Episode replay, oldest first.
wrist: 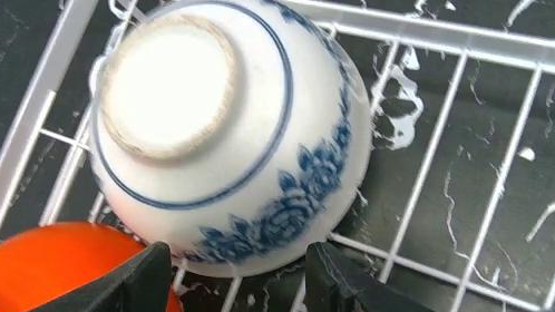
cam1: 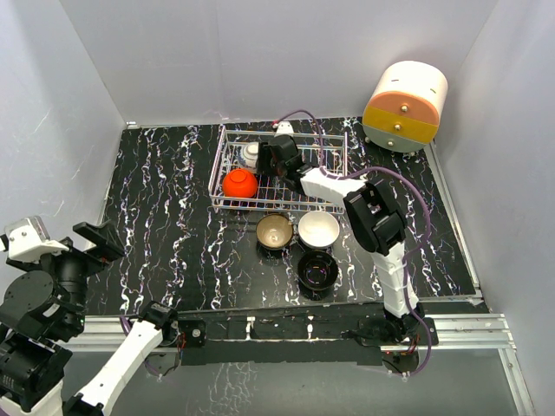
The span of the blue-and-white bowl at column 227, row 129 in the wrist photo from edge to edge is 10.0 cm.
